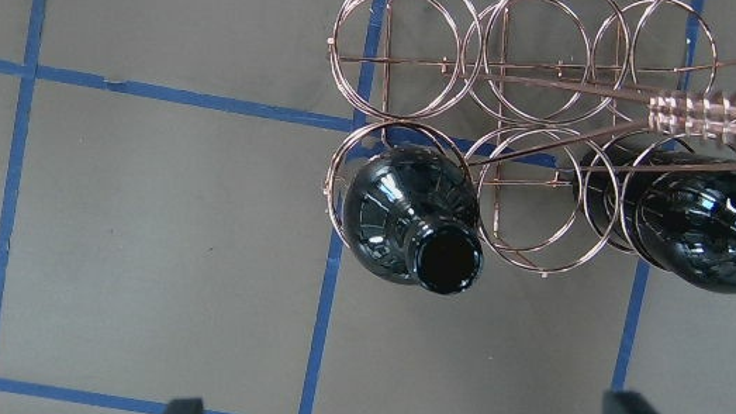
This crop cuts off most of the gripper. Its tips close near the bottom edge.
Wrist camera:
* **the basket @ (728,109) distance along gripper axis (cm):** 2.1
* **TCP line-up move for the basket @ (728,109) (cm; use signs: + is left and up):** (-8.9, +7.3)
